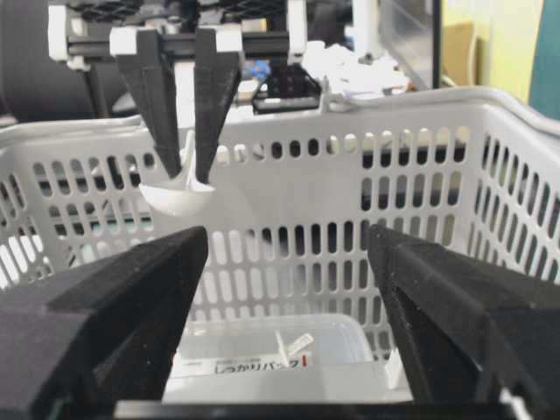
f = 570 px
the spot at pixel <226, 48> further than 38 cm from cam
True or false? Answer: false
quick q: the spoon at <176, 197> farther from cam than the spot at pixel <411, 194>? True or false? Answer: false
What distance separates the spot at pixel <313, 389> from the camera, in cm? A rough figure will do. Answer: Estimated at 35 cm.
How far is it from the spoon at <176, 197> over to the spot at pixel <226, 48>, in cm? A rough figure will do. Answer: Around 8 cm.
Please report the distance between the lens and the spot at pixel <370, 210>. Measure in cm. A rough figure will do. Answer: About 41 cm.
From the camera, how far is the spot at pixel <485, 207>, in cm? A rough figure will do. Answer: Somewhere near 39 cm.
